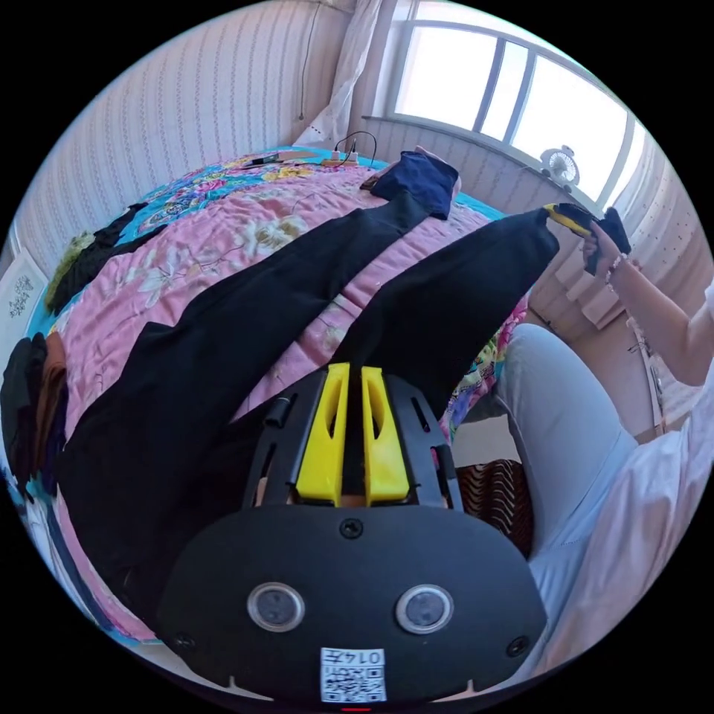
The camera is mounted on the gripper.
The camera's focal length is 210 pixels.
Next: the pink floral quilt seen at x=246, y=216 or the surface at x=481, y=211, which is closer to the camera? The pink floral quilt seen at x=246, y=216
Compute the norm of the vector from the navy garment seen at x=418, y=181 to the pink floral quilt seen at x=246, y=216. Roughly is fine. 21 inches
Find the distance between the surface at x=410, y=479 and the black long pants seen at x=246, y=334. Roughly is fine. 10 inches
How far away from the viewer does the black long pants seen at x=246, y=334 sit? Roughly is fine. 9 inches
